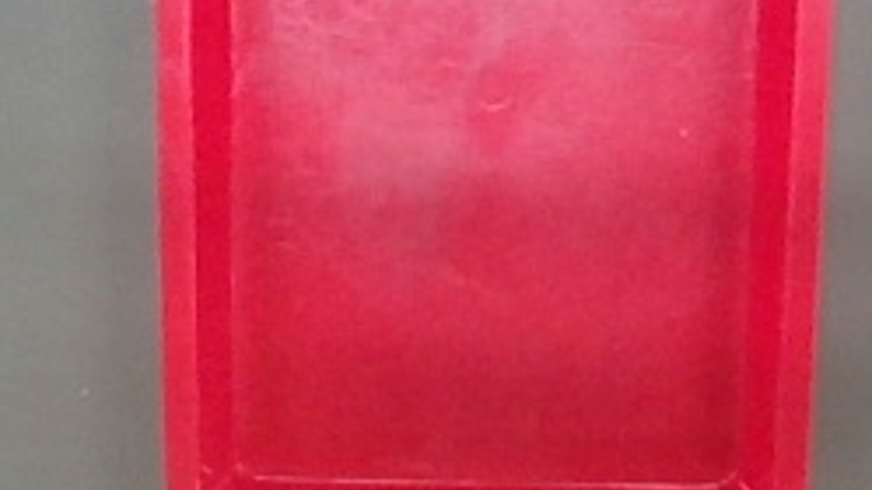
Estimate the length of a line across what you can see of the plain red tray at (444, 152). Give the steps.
Actual size ≈ 26.1 cm
Endpoints: (162, 149), (820, 157)
Size in pixels = sqrt((820 - 162)^2 + (157 - 149)^2) = 658 px
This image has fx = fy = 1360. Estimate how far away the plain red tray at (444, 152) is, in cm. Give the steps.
Depth = focal length * actual size / size in pixels = 1360 * 26.1 / 658 = 53.9 cm
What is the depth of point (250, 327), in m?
0.575
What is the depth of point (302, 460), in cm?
58.3
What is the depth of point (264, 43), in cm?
55.9
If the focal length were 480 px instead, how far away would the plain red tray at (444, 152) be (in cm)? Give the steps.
Depth = focal length * actual size / size in pixels = 480 * 26.1 / 658 = 19.0 cm
